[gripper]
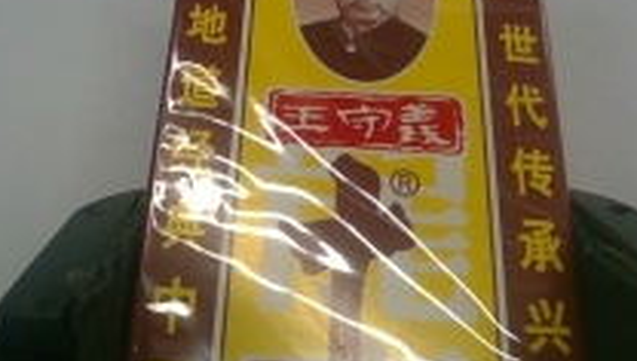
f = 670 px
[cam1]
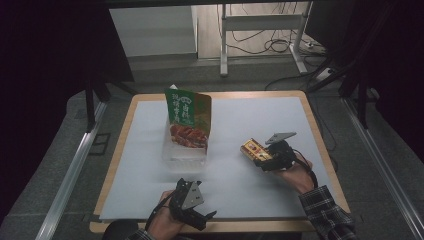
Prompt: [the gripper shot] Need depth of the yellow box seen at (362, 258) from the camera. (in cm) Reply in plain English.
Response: The camera is separated from the yellow box seen at (362, 258) by 8.5 cm.

